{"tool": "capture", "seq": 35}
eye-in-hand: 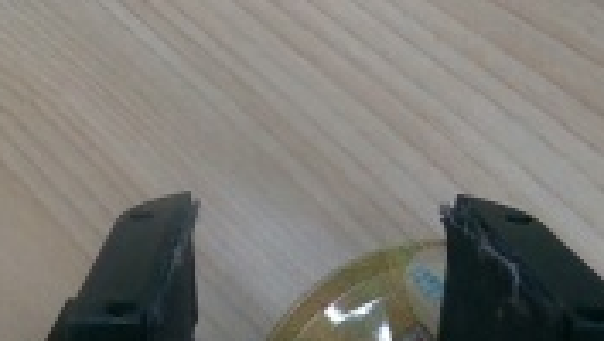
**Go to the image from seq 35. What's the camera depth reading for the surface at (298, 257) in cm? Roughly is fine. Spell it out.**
fourteen centimetres

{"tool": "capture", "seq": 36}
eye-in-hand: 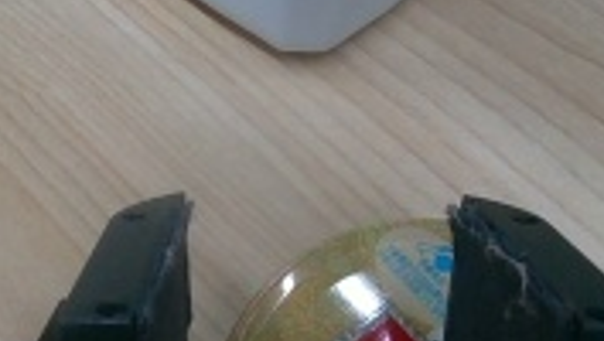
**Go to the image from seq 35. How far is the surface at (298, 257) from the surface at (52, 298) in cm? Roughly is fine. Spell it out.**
five centimetres

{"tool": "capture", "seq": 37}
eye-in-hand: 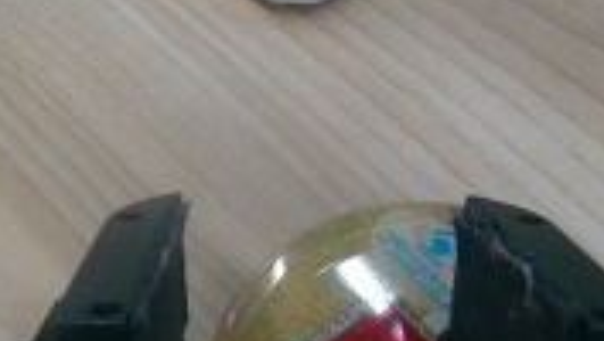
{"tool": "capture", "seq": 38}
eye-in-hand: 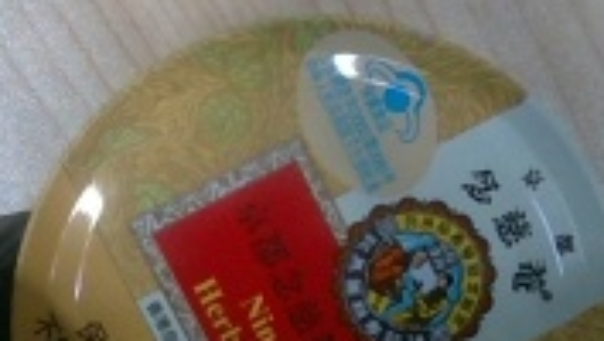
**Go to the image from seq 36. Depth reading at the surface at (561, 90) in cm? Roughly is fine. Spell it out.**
seventeen centimetres

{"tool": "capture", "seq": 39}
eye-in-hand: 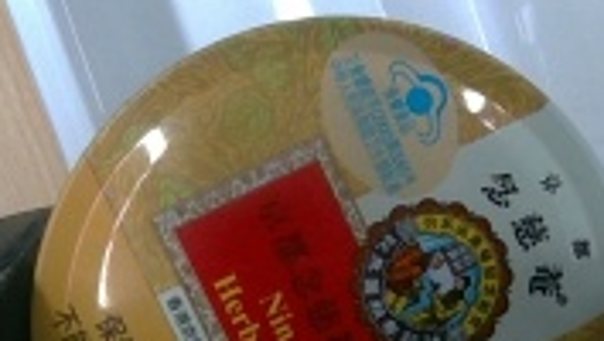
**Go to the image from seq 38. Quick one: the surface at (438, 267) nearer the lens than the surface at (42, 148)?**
yes

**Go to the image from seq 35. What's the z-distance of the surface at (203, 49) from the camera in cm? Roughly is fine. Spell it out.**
seventeen centimetres

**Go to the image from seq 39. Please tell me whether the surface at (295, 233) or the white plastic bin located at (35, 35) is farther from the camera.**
the white plastic bin located at (35, 35)

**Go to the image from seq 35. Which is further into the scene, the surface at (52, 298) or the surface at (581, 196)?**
the surface at (581, 196)

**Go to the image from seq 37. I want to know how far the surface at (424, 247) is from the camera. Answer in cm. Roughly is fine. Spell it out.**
twelve centimetres

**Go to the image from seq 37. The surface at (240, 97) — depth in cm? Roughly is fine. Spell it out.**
sixteen centimetres

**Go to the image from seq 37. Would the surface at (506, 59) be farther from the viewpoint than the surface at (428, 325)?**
yes

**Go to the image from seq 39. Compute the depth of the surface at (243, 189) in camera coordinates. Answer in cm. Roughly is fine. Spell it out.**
eight centimetres

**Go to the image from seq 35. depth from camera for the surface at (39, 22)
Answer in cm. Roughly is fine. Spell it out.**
seventeen centimetres

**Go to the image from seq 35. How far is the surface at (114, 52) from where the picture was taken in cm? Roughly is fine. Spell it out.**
sixteen centimetres

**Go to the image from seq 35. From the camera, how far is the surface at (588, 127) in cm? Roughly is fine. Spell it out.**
seventeen centimetres

